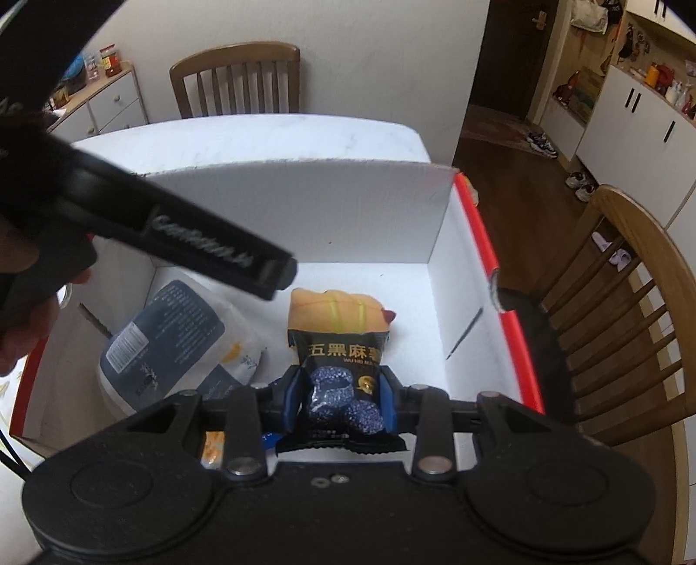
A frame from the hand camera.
How far apart, point to point, are the black snack packet seen at (x=344, y=383) and pixel (x=570, y=74)? Not visible? Then just say "null".
289.1 cm.

